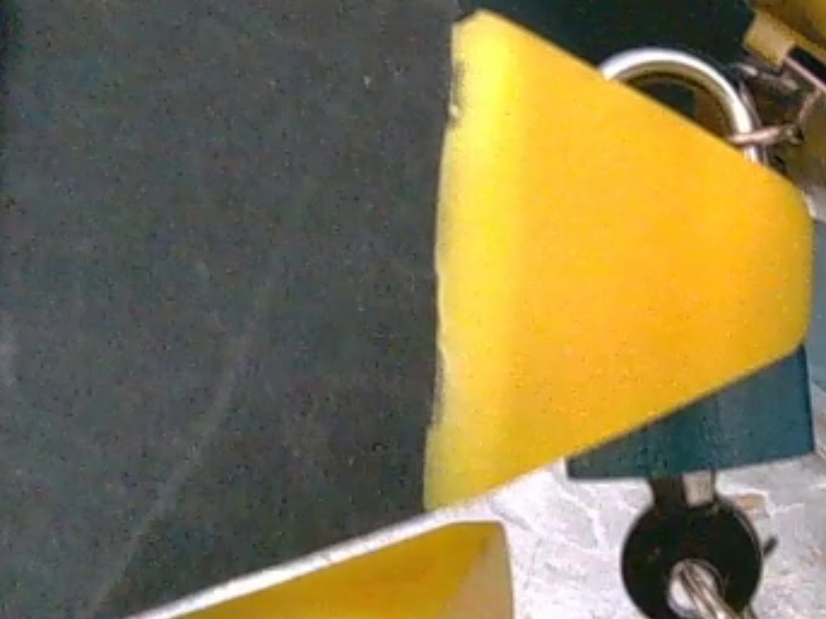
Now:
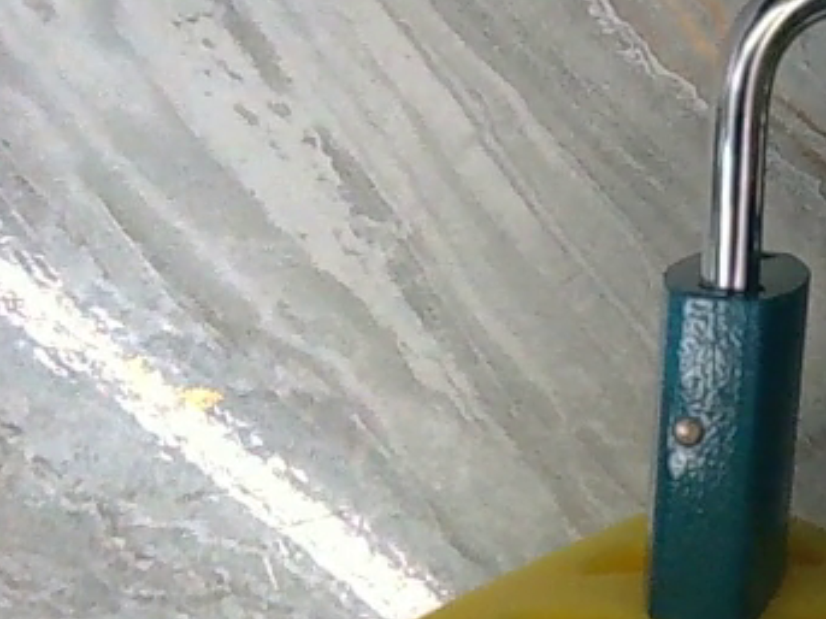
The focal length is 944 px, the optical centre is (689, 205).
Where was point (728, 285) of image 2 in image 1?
moved
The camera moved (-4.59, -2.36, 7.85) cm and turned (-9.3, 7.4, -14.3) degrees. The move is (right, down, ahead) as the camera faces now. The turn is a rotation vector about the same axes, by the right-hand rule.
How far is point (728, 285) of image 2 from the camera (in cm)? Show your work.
Same point in image 1: it moved, so can't triangulate
Depth by eye: about 6.6 cm
